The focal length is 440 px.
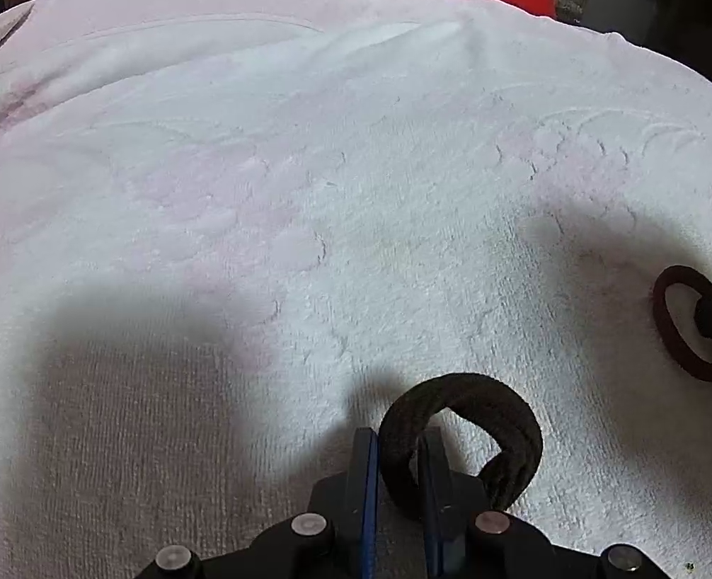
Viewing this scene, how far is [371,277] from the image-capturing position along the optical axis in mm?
159

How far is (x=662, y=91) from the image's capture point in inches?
13.37

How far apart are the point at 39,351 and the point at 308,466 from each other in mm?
113

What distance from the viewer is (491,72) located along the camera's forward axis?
0.939 ft

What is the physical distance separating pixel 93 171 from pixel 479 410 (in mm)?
225

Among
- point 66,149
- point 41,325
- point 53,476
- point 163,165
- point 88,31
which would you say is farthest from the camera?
point 88,31

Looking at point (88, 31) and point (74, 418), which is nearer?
point (74, 418)

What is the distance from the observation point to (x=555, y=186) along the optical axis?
19.6 cm

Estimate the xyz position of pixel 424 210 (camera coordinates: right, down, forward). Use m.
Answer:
(0.028, -0.034, 0.180)

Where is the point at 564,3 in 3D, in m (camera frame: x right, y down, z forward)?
(0.450, -0.665, 0.749)

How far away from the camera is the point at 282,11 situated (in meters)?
0.36

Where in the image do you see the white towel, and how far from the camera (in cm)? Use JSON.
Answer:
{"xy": [265, 211], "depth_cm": 17.8}

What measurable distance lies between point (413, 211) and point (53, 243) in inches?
6.59

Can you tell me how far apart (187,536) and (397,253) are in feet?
0.40

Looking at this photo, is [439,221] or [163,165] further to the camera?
[163,165]

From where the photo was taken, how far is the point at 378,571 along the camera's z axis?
0.315 ft

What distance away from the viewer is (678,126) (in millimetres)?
277

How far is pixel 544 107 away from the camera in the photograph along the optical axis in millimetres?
251
